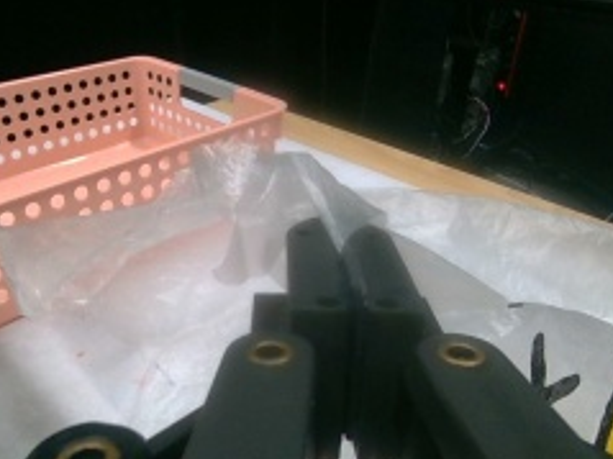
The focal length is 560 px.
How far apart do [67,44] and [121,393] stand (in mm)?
1009

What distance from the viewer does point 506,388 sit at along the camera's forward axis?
6.5 cm

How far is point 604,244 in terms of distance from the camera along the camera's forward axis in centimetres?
32.6

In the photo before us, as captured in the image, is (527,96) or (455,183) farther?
(527,96)

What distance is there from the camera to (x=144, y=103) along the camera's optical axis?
564mm

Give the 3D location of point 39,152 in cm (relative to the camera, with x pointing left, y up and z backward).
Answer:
(24.6, 7.1, -50.6)

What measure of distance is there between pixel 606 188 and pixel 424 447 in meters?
1.892

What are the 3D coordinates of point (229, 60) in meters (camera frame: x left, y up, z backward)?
(0.202, 0.440, -1.461)

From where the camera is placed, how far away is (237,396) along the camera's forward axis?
0.207 ft

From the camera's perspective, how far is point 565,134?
5.955ft

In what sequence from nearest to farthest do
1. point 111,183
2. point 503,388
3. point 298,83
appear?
1. point 503,388
2. point 111,183
3. point 298,83

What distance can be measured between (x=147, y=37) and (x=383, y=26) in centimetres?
64.8

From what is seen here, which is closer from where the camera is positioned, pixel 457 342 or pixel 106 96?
pixel 457 342

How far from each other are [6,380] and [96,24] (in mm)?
1026

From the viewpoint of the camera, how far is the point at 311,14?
1.484 metres

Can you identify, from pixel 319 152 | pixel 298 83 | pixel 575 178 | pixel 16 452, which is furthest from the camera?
pixel 575 178

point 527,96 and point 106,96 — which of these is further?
point 527,96

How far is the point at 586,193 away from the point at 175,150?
171.5 centimetres

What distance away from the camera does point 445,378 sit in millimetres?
67

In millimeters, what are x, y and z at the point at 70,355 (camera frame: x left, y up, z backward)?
(134, -71, -310)

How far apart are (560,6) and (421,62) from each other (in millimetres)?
722

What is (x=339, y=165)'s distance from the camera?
55.5 centimetres

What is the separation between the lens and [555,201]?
1754 mm
